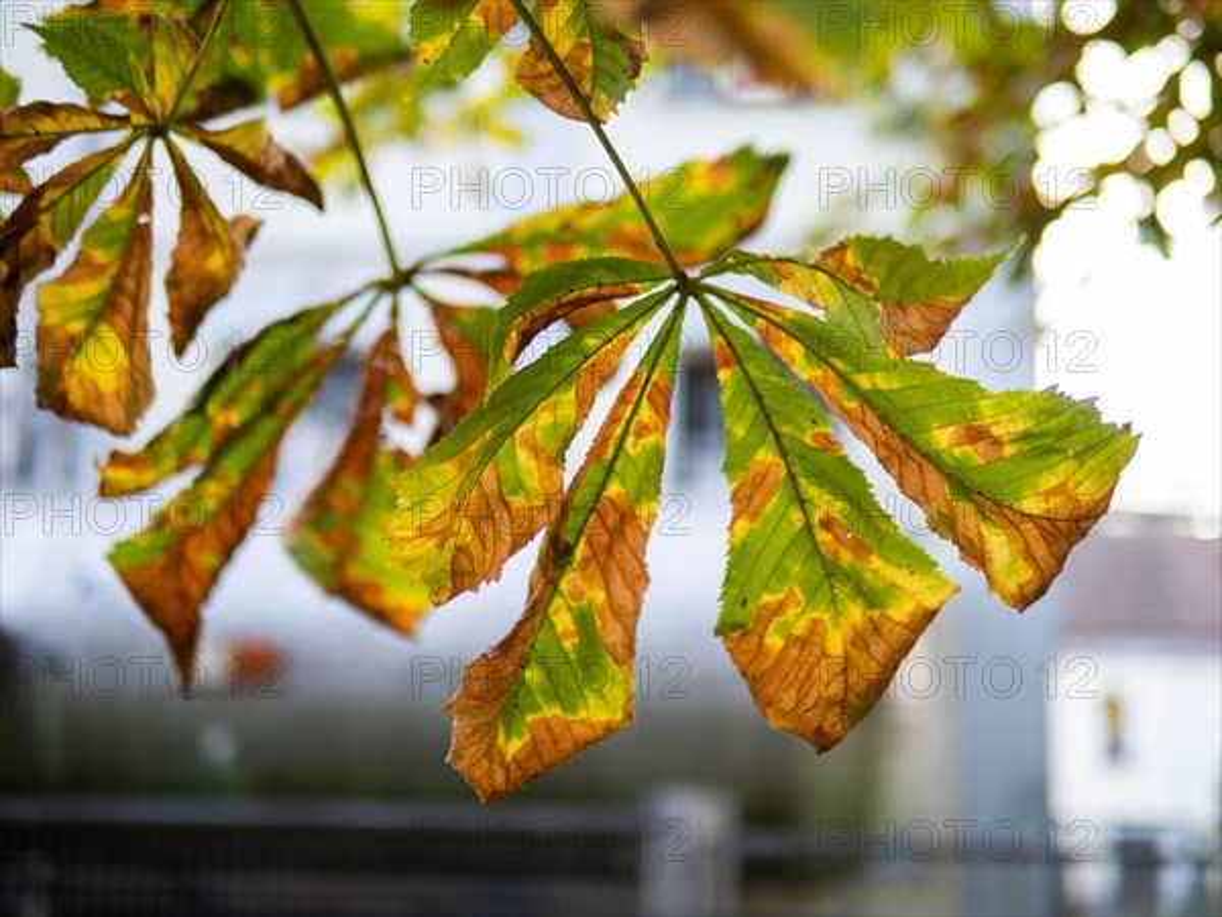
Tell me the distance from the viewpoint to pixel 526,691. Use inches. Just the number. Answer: 23.7
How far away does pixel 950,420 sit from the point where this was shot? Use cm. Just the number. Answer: 58.3
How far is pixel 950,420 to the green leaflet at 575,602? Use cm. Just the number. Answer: 12.3
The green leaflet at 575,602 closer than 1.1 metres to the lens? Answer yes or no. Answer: yes
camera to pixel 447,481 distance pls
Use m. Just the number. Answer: 0.579
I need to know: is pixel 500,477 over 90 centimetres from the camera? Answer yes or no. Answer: no
